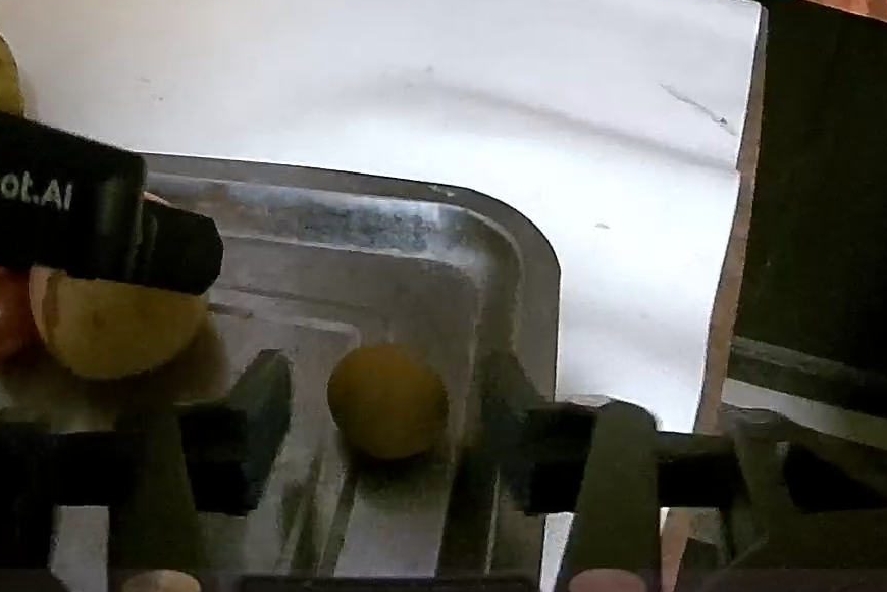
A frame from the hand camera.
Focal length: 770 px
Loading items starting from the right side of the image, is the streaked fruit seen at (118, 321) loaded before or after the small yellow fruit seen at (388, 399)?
After.
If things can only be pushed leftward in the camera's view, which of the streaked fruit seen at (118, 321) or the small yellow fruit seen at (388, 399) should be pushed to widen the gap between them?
The streaked fruit.
